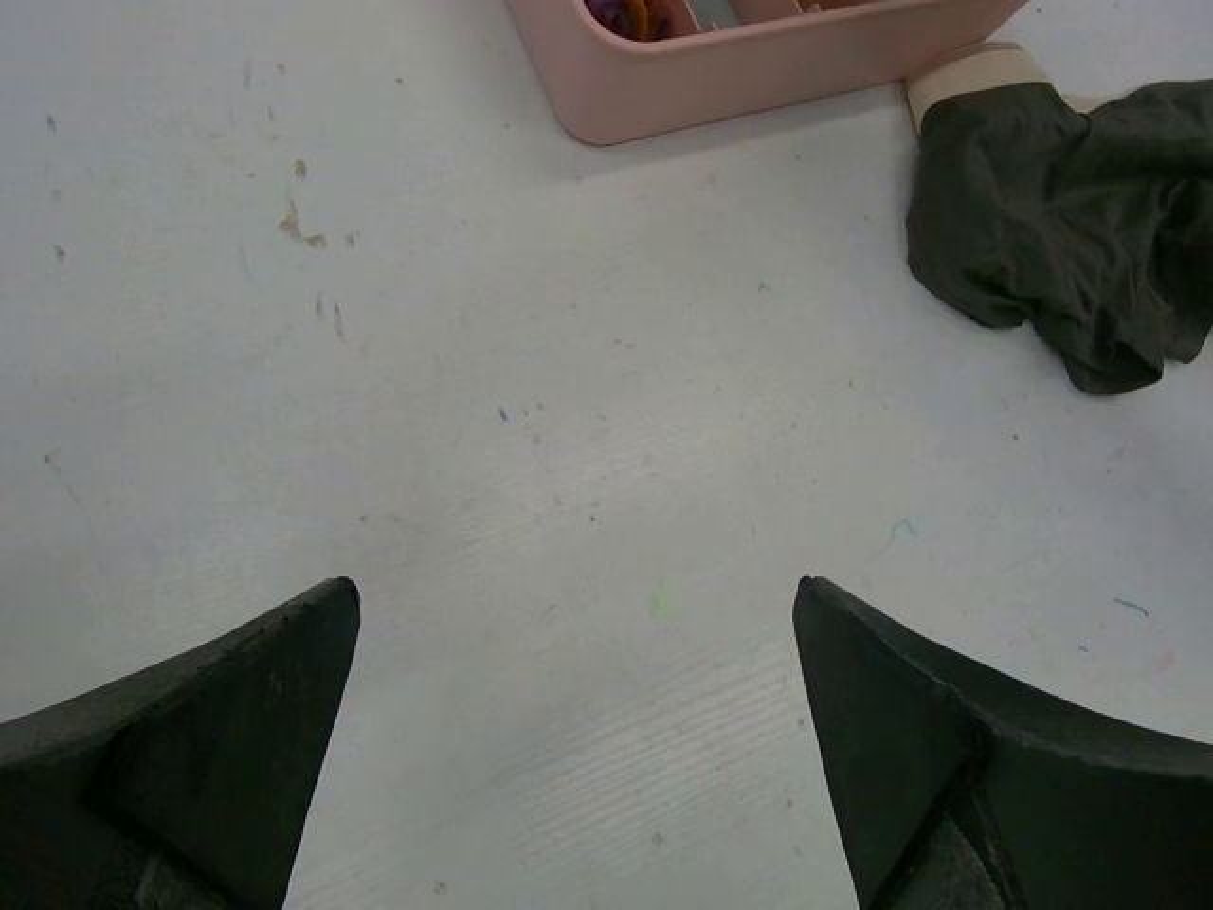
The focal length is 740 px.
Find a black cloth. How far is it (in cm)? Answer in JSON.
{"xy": [1064, 218], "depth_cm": 45.9}
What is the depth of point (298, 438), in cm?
32.1
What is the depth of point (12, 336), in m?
0.30
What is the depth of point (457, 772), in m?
0.31
